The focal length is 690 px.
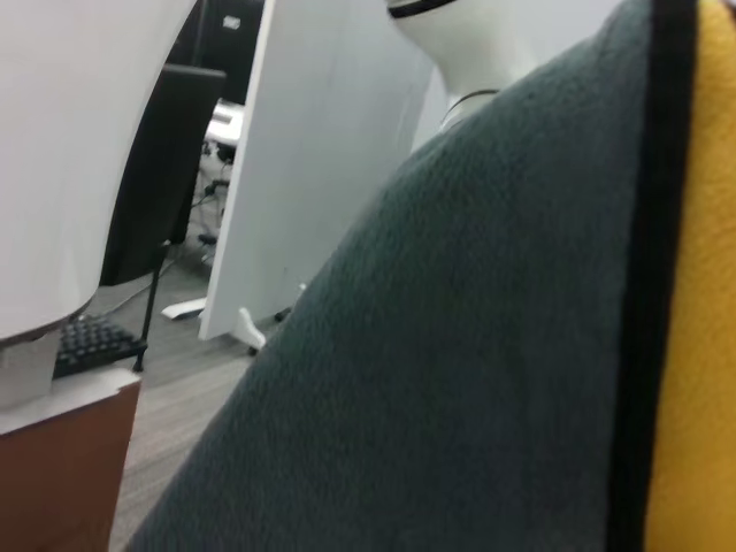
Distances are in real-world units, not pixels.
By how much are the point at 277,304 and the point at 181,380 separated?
1.641ft

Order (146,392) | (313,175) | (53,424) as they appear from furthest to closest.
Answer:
(313,175)
(146,392)
(53,424)

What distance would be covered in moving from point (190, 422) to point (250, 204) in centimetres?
61.5

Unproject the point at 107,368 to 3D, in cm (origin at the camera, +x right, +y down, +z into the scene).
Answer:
(-37.6, 12.7, 98.2)

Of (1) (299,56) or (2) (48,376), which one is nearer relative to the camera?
(2) (48,376)

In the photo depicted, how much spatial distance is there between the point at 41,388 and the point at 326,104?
1415 mm

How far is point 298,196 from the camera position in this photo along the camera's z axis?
2.13 meters

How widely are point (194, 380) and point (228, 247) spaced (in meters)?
0.37

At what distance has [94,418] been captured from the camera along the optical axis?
0.92 metres

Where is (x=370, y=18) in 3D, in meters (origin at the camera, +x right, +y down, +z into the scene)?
(-0.015, -0.786, 2.127)

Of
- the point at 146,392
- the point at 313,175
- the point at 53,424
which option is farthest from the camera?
the point at 313,175

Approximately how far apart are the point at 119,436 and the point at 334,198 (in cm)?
146.3

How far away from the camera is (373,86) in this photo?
90.09 inches

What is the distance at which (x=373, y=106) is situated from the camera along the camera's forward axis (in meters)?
2.33

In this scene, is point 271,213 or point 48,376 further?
point 271,213

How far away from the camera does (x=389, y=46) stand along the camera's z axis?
7.506ft

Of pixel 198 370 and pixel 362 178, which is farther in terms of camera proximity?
pixel 362 178

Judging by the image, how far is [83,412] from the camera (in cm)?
89.1

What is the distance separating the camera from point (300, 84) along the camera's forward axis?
76.05 inches

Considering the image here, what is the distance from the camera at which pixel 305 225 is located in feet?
7.33

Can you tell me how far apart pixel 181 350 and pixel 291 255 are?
467mm

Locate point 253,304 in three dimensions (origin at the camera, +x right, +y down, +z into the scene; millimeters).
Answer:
(-374, 81, 2131)

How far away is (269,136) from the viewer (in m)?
1.90
